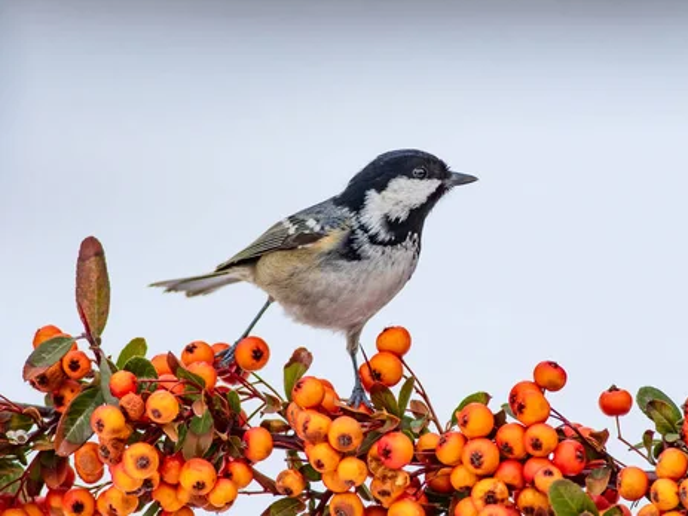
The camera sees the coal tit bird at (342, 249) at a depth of 53.3 cm.
